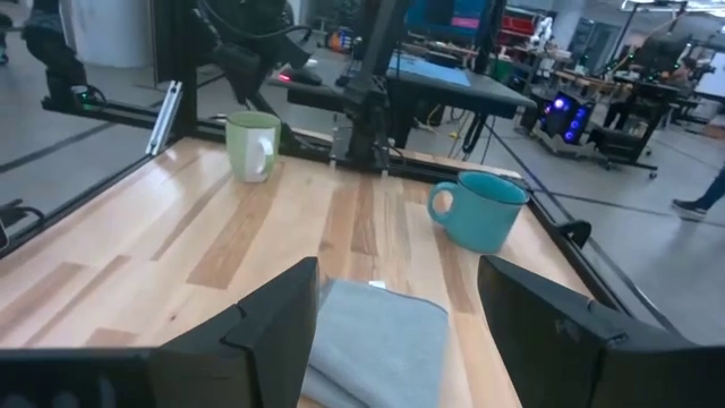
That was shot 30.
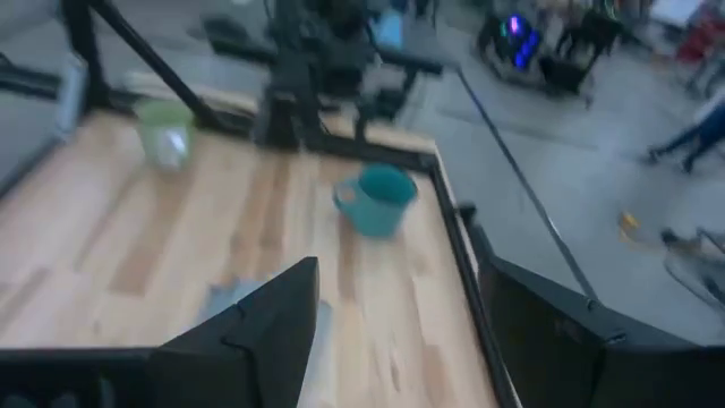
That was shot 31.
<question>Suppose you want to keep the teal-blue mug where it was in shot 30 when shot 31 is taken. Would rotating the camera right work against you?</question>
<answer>yes</answer>
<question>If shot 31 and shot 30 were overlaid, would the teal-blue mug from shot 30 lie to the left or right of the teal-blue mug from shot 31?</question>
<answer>right</answer>
